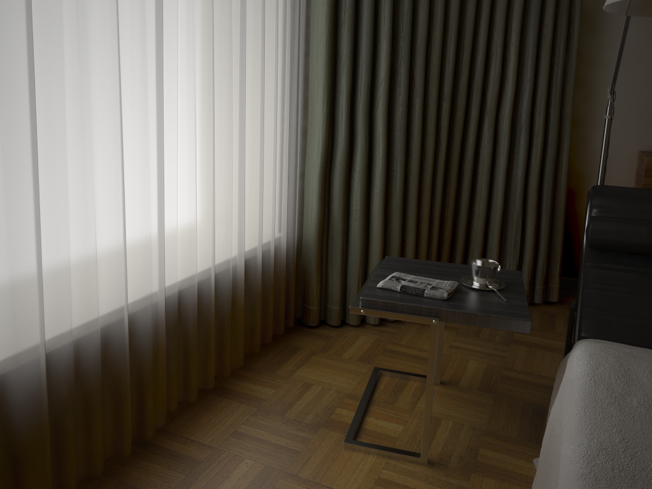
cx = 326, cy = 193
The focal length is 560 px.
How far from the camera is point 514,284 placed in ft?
6.46

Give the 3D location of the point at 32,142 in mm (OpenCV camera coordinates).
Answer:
(-685, -119, 1314)

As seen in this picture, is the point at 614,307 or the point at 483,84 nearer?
the point at 614,307

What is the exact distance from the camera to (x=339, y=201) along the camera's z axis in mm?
2687

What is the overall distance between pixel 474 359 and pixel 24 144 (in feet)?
6.63

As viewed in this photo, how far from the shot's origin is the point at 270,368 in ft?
7.79

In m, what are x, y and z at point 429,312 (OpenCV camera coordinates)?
(0.32, 0.36, 1.73)

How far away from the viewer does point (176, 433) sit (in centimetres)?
191

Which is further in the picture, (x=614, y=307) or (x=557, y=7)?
(x=557, y=7)

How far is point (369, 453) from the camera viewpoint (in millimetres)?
1836

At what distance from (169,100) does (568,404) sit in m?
1.40

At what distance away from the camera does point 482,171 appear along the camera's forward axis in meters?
3.02

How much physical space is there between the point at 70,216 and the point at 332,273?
1503 millimetres

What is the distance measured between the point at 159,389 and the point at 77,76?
3.40 feet

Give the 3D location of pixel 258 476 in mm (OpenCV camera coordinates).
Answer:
(-204, 859, 1708)

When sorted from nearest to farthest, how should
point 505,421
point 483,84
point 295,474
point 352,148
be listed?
point 295,474 < point 505,421 < point 352,148 < point 483,84

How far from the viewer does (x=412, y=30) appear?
8.84 ft

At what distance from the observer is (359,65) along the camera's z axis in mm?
2600

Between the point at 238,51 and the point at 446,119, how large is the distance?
1.21 m

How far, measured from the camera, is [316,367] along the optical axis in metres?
2.39

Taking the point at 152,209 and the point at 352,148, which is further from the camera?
the point at 352,148

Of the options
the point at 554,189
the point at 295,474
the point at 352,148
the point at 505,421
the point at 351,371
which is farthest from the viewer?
the point at 554,189

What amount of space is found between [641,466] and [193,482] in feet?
3.93
